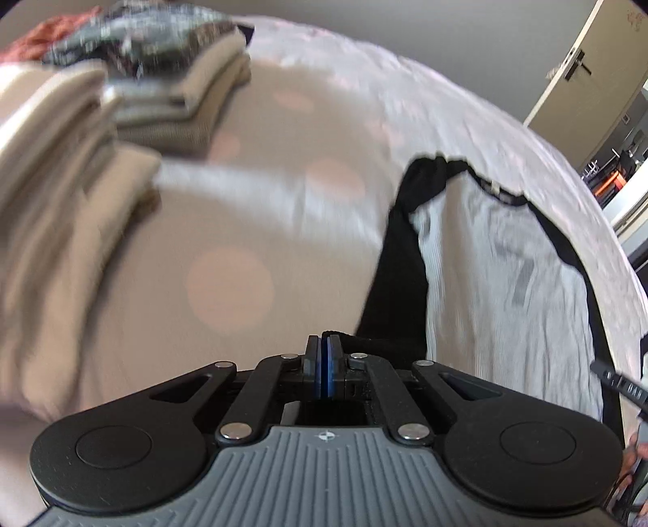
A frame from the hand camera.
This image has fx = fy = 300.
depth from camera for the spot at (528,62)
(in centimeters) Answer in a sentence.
The camera is separated from the spot at (528,62) by 118 cm.

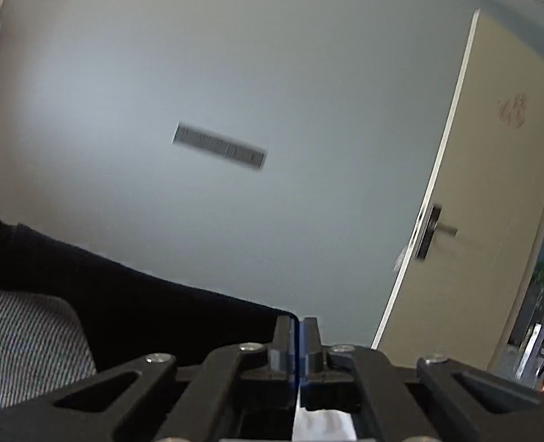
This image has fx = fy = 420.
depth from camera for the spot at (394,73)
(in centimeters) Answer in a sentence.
The camera is separated from the spot at (394,73) by 191 cm.

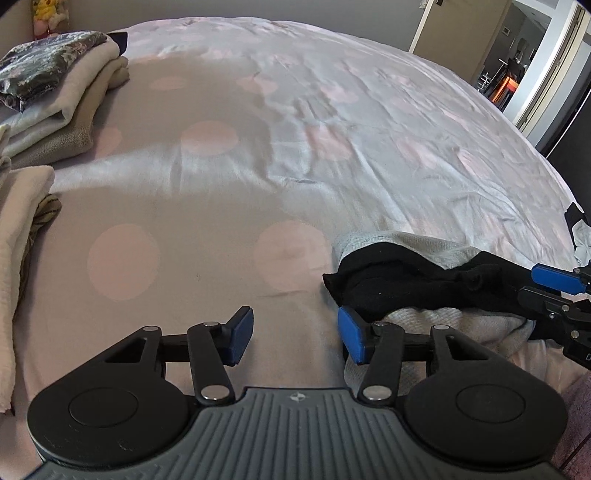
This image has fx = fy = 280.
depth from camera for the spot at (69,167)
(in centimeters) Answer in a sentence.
The camera is separated from the spot at (69,167) by 23 cm.

